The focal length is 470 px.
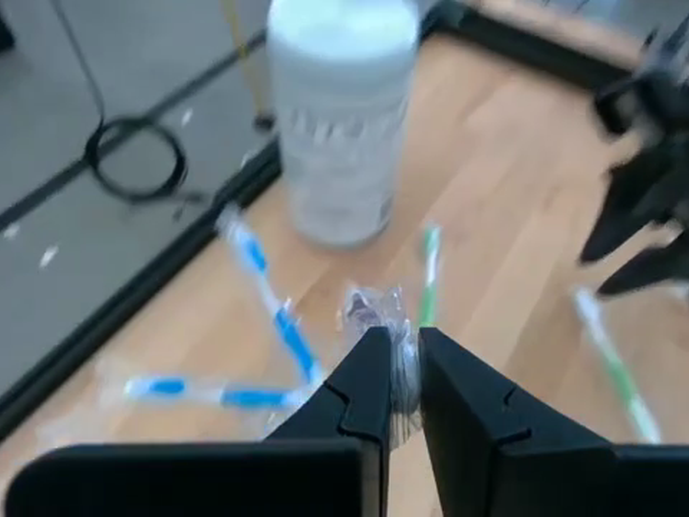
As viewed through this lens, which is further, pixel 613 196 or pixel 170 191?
pixel 170 191

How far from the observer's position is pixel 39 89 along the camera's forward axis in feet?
6.113

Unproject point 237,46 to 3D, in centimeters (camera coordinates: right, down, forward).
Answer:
(-47.2, -93.6, 207.3)

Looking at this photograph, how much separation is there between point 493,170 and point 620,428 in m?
0.295

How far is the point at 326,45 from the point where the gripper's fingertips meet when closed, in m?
0.246

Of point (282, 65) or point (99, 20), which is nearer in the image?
point (282, 65)

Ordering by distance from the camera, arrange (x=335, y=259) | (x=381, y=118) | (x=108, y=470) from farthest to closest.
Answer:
(x=335, y=259), (x=381, y=118), (x=108, y=470)

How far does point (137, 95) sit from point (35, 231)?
2.247 feet

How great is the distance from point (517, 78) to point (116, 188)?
4.627ft

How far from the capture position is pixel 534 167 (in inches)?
21.05

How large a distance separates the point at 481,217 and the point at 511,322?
12.3 centimetres

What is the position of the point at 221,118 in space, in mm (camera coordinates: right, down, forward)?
(-476, -543, 1824)

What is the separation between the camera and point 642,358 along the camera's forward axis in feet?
1.336

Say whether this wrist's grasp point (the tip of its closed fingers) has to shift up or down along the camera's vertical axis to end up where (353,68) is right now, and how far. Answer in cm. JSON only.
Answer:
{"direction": "up", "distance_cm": 14.2}

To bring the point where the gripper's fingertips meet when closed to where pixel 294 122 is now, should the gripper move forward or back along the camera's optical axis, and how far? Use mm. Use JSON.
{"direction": "forward", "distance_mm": 238}

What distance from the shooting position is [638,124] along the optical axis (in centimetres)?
28.6

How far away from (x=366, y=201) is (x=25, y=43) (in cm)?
229.2

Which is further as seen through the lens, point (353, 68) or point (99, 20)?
point (99, 20)

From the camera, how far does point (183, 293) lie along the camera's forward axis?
436 mm

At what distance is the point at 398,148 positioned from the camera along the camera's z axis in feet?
1.272

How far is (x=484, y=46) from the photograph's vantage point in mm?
652

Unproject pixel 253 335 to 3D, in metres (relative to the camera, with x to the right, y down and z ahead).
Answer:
(-0.081, 0.068, 0.415)

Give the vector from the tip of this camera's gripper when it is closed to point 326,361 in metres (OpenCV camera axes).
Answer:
(-0.029, 0.069, 0.294)

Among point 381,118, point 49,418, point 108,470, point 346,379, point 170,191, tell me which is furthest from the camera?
point 170,191

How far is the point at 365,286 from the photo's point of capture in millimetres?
443

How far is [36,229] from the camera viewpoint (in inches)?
59.89

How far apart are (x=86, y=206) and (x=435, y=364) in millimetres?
1742
